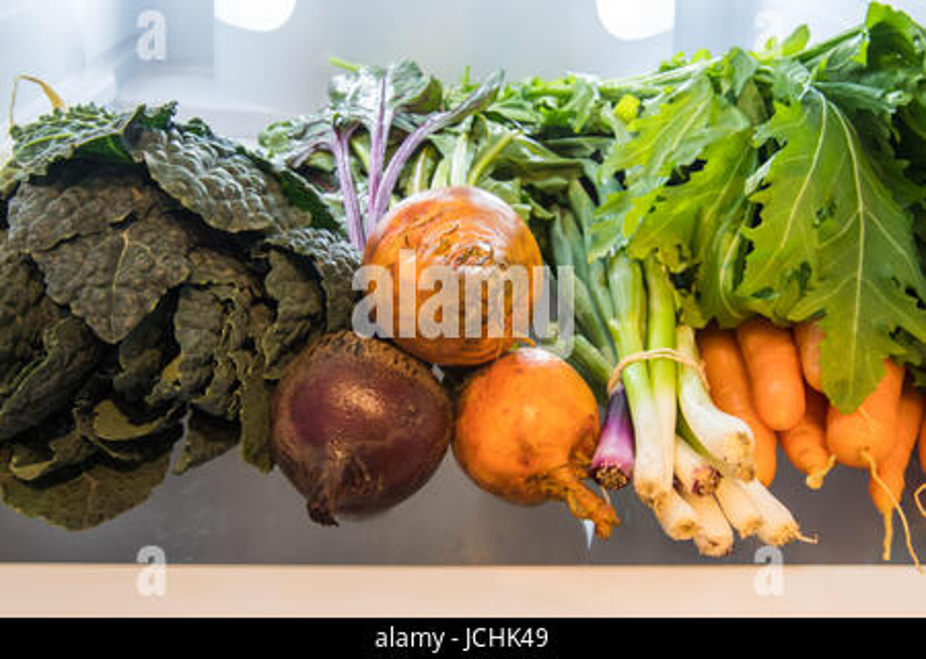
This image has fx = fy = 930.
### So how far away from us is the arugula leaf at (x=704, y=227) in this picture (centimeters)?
42.2 cm

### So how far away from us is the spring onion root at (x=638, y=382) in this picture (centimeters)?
40.5 cm

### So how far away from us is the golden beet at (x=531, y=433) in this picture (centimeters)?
37.5 cm

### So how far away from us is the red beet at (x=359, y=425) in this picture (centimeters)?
36.1 cm

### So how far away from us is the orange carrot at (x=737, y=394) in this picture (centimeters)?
41.9 cm

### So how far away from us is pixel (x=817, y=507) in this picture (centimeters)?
46.0 cm

